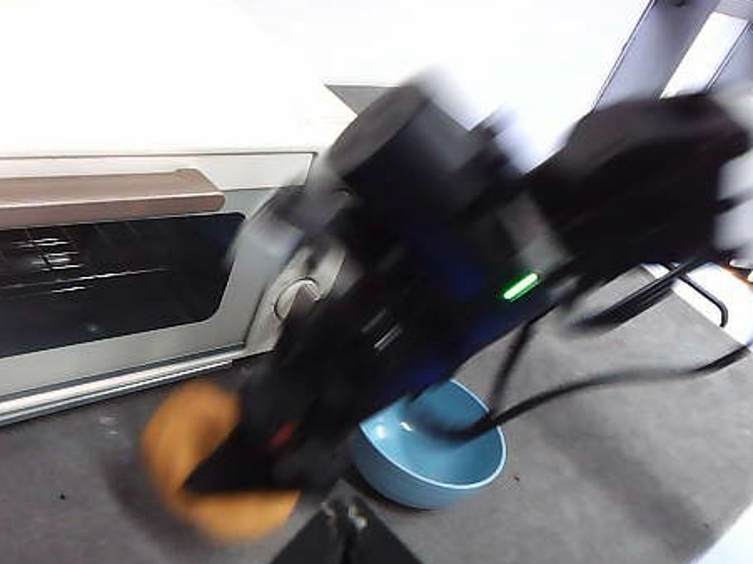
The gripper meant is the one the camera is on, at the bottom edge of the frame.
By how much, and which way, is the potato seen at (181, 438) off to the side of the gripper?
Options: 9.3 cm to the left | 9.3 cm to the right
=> 9.3 cm to the left
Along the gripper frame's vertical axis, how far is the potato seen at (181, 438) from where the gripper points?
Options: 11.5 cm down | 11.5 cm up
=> 11.5 cm down
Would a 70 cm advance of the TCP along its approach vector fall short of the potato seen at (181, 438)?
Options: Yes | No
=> No
